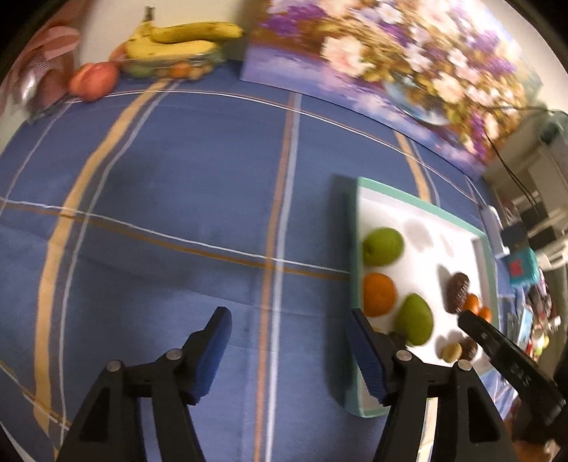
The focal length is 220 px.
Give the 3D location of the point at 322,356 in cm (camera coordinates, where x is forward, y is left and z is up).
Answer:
(16.3, -3.3, -10.5)

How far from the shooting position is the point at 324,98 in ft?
1.077

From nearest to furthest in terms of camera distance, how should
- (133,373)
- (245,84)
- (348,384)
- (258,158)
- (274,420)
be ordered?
(133,373) → (274,420) → (348,384) → (258,158) → (245,84)

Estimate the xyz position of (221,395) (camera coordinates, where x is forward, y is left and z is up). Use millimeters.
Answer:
(130, 49, -124)

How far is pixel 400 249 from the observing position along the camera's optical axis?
0.620 ft

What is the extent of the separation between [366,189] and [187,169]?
19.2 cm

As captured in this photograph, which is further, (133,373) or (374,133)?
(374,133)

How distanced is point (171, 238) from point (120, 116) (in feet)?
0.720

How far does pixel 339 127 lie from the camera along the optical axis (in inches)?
11.82

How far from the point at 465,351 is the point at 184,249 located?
0.334m

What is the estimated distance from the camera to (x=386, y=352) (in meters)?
0.071

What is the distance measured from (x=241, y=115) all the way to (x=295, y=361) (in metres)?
0.283

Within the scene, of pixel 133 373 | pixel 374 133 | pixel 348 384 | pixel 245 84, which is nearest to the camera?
pixel 133 373

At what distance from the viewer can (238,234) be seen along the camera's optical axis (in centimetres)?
19.1

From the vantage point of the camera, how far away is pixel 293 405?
0.138 m

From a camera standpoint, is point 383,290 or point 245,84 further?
point 245,84

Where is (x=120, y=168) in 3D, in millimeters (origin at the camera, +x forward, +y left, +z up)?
(187, 176, 73)

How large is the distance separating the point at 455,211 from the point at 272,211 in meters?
0.329

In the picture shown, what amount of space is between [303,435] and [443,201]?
38.2 centimetres

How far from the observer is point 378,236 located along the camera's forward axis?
0.614 ft

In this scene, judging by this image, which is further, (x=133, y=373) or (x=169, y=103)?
(x=169, y=103)

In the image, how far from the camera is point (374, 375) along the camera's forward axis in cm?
6.8

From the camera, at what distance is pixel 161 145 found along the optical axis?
0.211 metres
